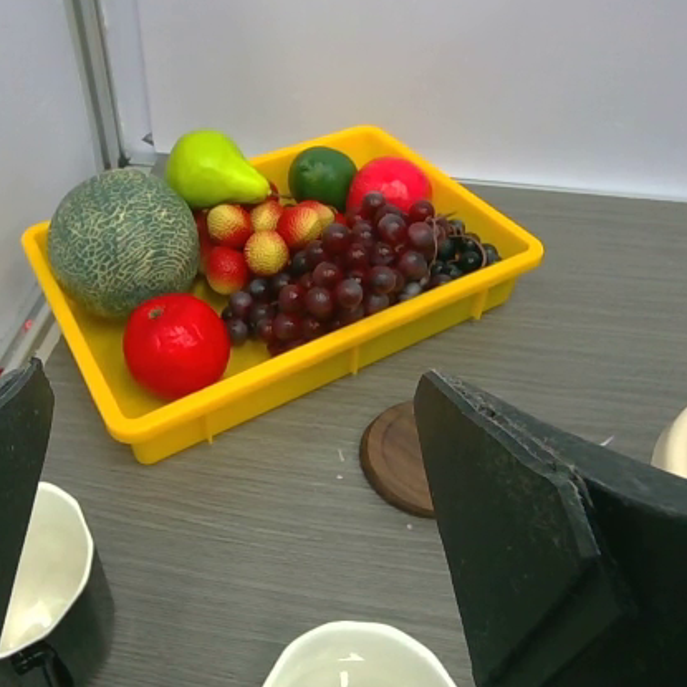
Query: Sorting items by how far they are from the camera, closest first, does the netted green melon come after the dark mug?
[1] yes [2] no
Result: [1] yes
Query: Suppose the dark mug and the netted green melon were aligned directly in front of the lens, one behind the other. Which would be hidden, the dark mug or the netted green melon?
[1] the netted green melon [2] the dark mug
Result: [1] the netted green melon
